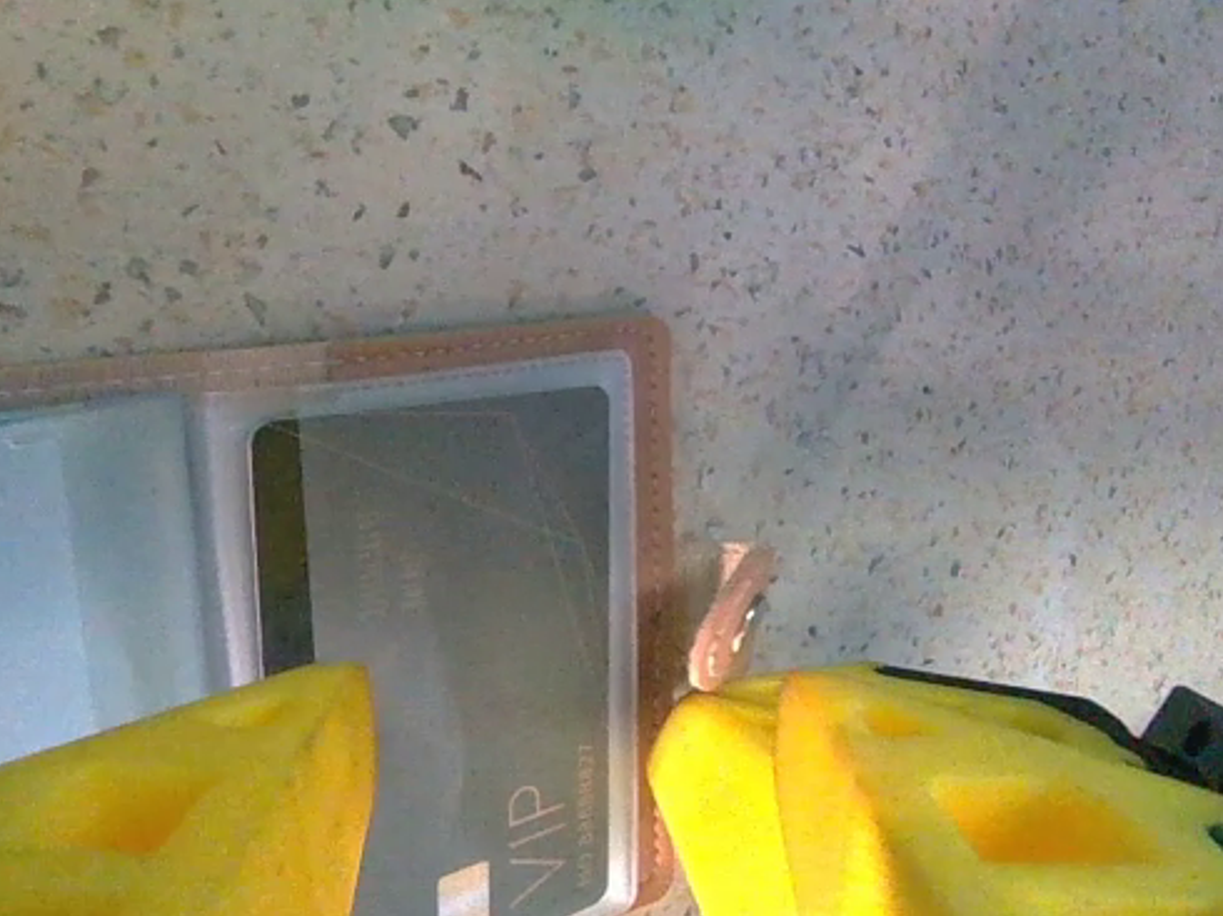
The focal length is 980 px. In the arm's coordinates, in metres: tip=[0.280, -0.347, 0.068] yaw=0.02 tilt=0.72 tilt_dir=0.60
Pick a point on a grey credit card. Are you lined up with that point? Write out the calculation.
Grey credit card: at (435, 540)
Where the gripper would land if it went straight down: (346, 573)
Offset right in the image ≈ 0.014 m
Offset up in the image ≈ 0.003 m
Image right, in the arm's axes = (cos(yaw), sin(yaw)) = (cos(0.02), sin(0.02)) = (1.000, 0.020)
Image up, in the arm's axes = (-sin(yaw), cos(yaw)) = (-0.020, 1.000)
Move = offset right × image right + offset up × image up = 0.014 × (1.000, 0.020) + 0.003 × (-0.020, 1.000) = (0.014, 0.003) m
New position = tip + move = (0.280, -0.347) + (0.014, 0.003) = (0.294, -0.344) m
Length of the move = √(0.014² + 0.003²) = 0.014 m
Lined up (within 0.02 m)? 0.014 < 0.02, so yes
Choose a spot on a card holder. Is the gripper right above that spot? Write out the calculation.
Card holder: at (23, 560)
Where the gripper would land if it went straight down: (346, 573)
Offset right in the image ≈ -0.040 m
Offset up in the image ≈ 0.009 m
Image right, in the arm's axes = (cos(yaw), sin(yaw)) = (cos(0.02), sin(0.02)) = (1.000, 0.020)
Image up, in the arm's axes = (-sin(yaw), cos(yaw)) = (-0.020, 1.000)
Move = offset right × image right + offset up × image up = -0.040 × (1.000, 0.020) + 0.009 × (-0.020, 1.000) = (-0.040, 0.008) m
New position = tip + move = (0.280, -0.347) + (-0.040, 0.008) = (0.240, -0.339) m
Length of the move = √((-0.040)² + 0.008²) = 0.041 m
Lined up (within 0.02 m)? 0.041 ≥ 0.02, so no
